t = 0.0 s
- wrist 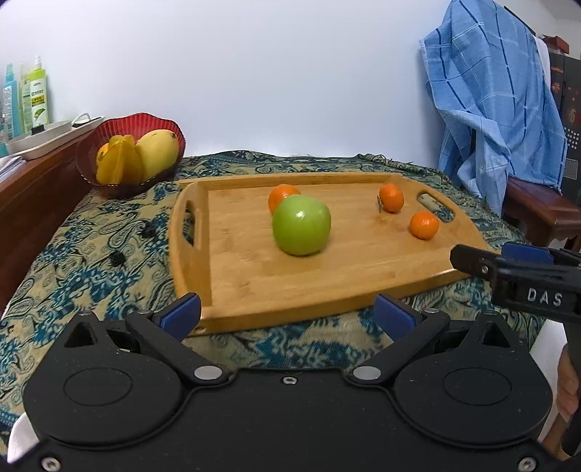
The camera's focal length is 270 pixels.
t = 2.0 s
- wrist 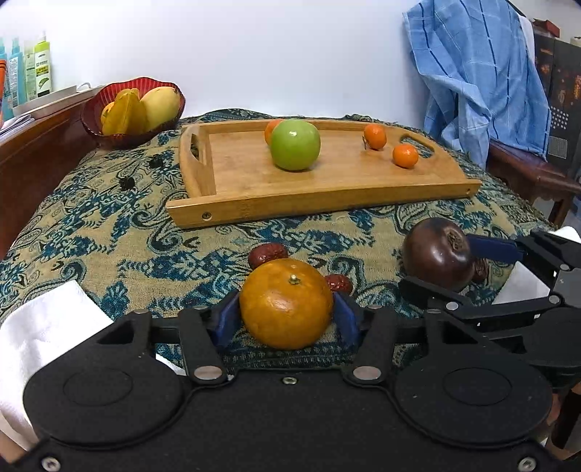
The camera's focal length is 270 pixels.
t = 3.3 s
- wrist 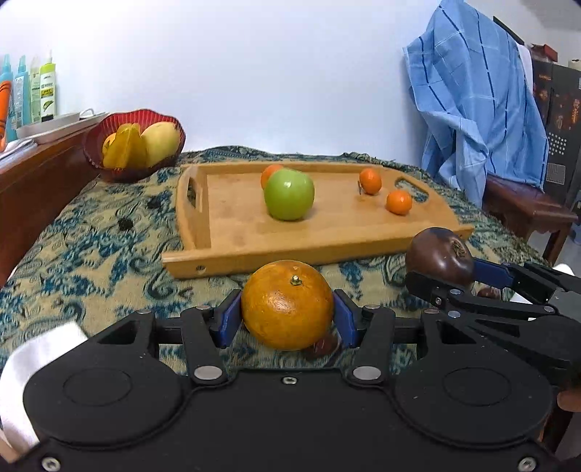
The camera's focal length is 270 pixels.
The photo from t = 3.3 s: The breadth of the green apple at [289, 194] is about 2.3 in.
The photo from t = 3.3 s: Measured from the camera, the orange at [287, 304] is 5.0 in away.
